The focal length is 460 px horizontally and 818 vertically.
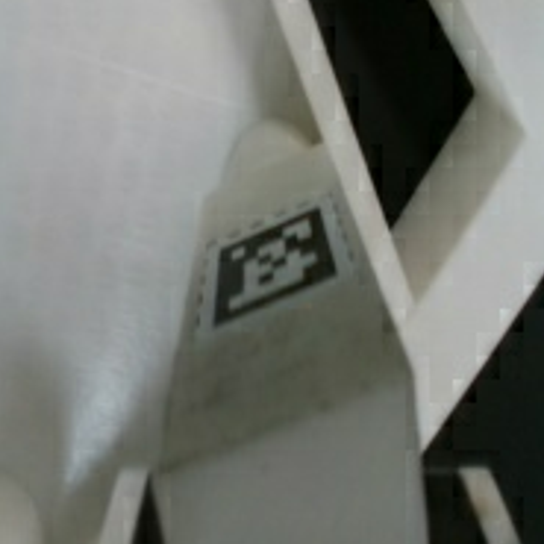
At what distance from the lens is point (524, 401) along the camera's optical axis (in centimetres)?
16.0

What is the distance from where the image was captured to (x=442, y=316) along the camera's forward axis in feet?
0.39

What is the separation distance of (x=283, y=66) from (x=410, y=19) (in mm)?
37

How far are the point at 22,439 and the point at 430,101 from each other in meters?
0.14

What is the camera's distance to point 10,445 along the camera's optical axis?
0.16m

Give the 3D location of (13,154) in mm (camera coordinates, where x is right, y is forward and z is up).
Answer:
(-76, 136, 19)

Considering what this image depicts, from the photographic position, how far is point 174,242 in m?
0.14

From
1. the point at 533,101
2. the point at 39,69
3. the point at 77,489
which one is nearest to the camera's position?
the point at 533,101

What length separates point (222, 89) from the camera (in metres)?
0.13

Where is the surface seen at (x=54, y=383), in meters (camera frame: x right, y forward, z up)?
(-0.071, 0.152, -0.021)

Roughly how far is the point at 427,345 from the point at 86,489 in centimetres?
11.5

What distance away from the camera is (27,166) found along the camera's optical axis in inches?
5.40

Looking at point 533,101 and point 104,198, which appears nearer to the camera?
point 533,101

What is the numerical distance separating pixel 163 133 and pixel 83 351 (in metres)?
0.05

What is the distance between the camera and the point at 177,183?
13.9cm

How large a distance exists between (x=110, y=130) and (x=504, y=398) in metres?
0.14

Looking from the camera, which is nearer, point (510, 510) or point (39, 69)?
point (39, 69)

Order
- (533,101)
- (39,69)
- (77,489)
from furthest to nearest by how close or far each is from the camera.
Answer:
1. (77,489)
2. (39,69)
3. (533,101)

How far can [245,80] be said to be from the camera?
5.20 inches

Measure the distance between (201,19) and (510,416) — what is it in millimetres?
126

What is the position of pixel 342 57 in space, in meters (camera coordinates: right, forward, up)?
(0.020, 0.133, 0.035)

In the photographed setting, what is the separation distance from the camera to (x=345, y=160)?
112 mm

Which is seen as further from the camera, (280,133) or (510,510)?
(510,510)
